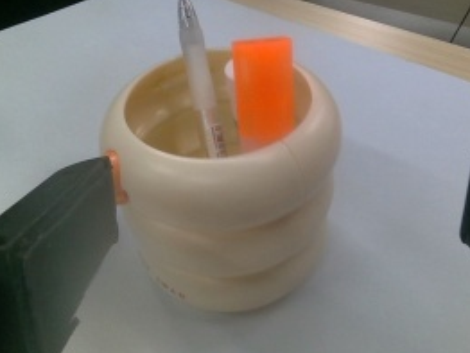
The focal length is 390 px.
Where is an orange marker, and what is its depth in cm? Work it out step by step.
Location: (264, 76)
Edge pixels: (235, 95), (292, 91)
Size in pixels = √((292 - 235)² + (95 - 91)²) = 57 px
Real size ≈ 2.3 cm
Depth = focal length × real size / size in pixels = 390 × 2.3 / 57 = 15.7 cm
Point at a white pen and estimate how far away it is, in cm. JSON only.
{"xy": [189, 33], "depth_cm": 17.7}
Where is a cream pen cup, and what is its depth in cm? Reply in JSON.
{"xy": [225, 214], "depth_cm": 13.7}
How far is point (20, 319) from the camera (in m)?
0.06
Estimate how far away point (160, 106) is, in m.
0.20
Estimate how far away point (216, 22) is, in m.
0.44
